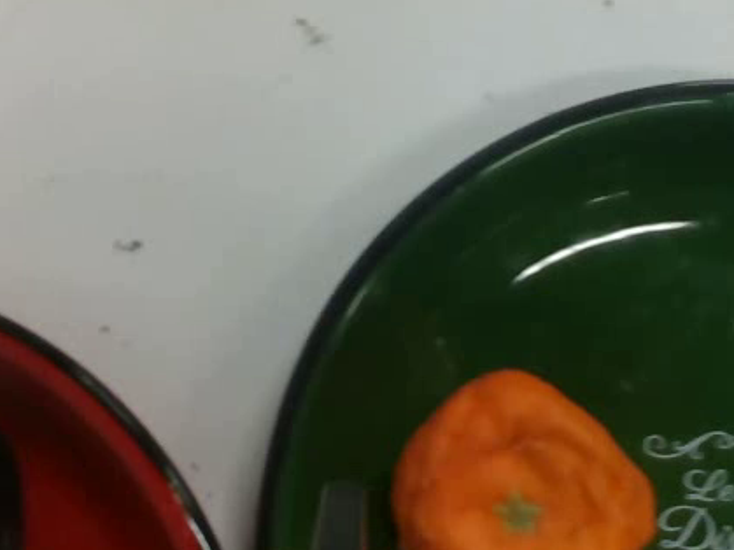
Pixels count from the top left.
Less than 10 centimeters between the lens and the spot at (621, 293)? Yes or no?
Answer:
No
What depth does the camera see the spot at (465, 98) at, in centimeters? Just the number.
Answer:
30.3
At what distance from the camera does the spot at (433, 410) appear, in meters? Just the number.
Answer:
0.277
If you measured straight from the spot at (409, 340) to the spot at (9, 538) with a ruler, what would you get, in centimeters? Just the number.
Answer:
11.0
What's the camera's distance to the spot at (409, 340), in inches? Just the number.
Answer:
10.8
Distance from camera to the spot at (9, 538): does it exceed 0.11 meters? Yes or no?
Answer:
Yes
